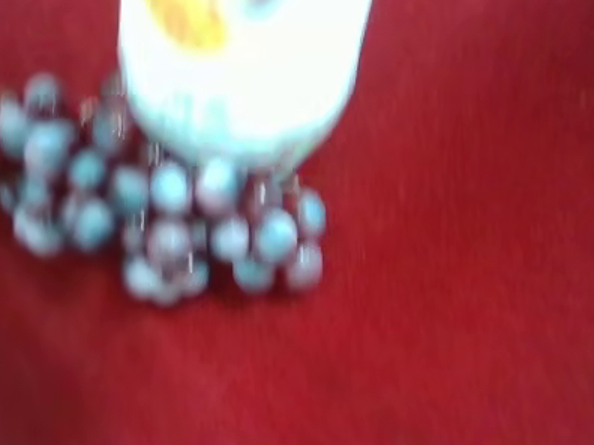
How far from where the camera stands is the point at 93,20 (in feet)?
1.424

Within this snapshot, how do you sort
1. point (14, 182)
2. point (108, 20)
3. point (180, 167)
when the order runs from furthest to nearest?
point (108, 20)
point (14, 182)
point (180, 167)

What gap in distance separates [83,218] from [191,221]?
0.138ft

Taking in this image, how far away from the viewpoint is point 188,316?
399 mm

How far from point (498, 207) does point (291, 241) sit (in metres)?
0.094

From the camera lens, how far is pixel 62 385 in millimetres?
400

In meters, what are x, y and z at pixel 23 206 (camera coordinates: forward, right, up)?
(0.376, -0.112, 0.007)

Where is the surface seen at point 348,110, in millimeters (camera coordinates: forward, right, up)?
(410, 23, 51)

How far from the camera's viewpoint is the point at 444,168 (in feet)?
1.308

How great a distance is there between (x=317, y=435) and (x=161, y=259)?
3.87 inches

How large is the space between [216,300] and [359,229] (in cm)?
6.9

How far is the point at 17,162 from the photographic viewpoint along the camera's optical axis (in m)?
0.383

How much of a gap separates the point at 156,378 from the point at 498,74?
7.88 inches

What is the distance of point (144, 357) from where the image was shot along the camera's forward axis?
39.8 centimetres

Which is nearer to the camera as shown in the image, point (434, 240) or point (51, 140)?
point (51, 140)

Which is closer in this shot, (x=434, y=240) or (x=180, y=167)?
(x=180, y=167)

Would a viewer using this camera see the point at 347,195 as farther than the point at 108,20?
No

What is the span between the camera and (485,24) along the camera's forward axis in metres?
0.410

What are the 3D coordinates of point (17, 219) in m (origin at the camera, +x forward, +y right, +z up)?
(0.397, -0.121, 0.001)

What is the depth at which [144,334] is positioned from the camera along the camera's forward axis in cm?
40.0

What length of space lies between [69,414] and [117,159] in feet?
0.380

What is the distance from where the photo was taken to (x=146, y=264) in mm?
372

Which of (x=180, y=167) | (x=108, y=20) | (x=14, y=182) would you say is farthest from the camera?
(x=108, y=20)
